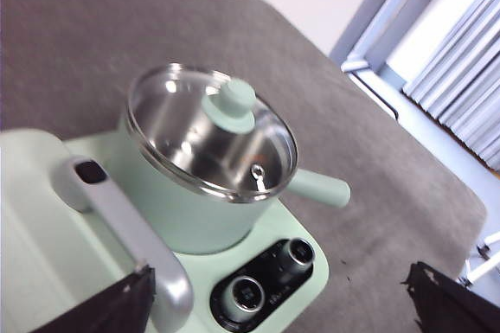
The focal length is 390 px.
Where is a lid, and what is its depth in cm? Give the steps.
Location: (201, 124)
Endpoints: (128, 104), (296, 162)
Span in the image = sqrt((296 - 128)^2 + (162 - 104)^2) = 178 px
Real span ≈ 15.5 cm
Depth = focal length * real span / span in the image = 390 * 15.5 / 178 = 34.0 cm
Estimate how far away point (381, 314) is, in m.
0.497
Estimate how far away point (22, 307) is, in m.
0.234
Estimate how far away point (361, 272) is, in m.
0.530
